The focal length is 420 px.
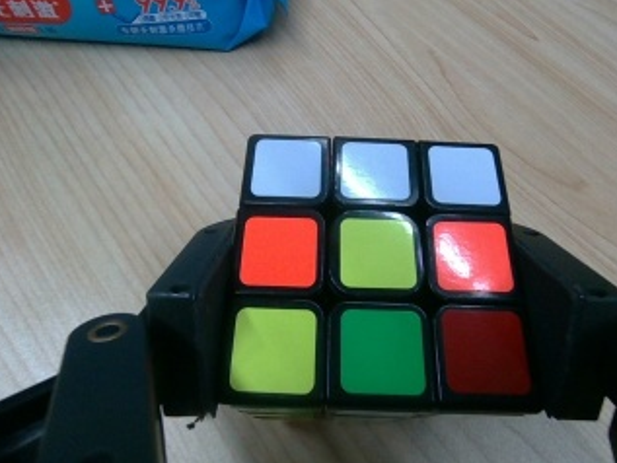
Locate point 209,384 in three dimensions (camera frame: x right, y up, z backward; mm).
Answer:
(-15, -24, -66)

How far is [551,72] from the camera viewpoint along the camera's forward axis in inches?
8.19

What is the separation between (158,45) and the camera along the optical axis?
20.1 centimetres

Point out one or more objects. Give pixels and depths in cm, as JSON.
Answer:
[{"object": "cube", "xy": [376, 281], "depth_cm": 7.1}]

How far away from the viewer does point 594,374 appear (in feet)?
0.209

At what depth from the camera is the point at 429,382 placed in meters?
0.064

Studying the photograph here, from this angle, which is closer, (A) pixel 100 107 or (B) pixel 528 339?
(B) pixel 528 339

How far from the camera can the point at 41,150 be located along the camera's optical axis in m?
0.170

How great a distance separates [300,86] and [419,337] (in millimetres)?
153

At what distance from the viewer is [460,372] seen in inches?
2.54

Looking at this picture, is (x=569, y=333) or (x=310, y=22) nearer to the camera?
(x=569, y=333)

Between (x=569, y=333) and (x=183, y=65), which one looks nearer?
(x=569, y=333)

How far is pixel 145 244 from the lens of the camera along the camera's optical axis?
154mm

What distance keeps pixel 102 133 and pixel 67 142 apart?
1.4cm

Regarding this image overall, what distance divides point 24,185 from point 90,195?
25 mm

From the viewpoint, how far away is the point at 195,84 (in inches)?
7.51

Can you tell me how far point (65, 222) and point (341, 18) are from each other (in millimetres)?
163

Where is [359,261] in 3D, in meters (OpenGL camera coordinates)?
(0.009, -0.005, -0.072)
